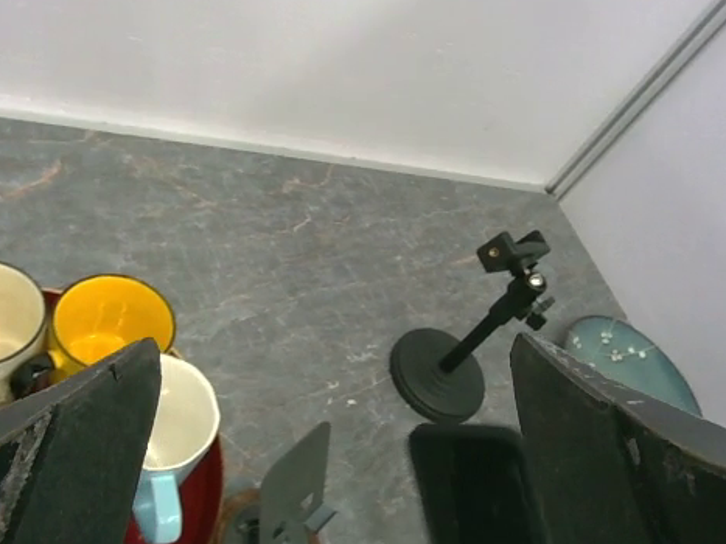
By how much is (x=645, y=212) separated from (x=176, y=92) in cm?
70.3

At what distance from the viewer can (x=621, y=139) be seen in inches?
38.74

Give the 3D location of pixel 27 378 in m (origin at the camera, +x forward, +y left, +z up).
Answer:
(0.403, 0.228, -0.072)

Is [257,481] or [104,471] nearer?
[104,471]

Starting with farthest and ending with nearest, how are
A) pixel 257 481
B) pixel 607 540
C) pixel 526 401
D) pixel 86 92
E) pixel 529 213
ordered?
pixel 529 213 → pixel 86 92 → pixel 257 481 → pixel 526 401 → pixel 607 540

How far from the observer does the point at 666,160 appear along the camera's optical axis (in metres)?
0.92

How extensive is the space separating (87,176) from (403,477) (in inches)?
17.40

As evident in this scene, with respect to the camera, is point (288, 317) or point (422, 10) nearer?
point (288, 317)

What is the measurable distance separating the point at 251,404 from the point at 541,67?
2.005ft

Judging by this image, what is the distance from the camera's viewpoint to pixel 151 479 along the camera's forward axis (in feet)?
1.21

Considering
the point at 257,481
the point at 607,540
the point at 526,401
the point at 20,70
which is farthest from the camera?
the point at 20,70

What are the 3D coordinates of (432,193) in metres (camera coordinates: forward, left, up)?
(0.886, -0.100, 0.113)

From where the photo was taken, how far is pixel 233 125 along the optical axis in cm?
76.9

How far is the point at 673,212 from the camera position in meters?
0.90

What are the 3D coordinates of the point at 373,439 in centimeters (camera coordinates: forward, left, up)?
(58.3, -1.0, -16.0)

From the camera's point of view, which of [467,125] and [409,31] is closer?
[409,31]

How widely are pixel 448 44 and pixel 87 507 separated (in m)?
0.76

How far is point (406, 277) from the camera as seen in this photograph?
2.452 ft

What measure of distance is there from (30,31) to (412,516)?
60.2 cm

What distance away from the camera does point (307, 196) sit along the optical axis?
760mm

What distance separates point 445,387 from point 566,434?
0.54m

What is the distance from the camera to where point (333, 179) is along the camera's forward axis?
80.3cm

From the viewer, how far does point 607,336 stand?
82.4 cm
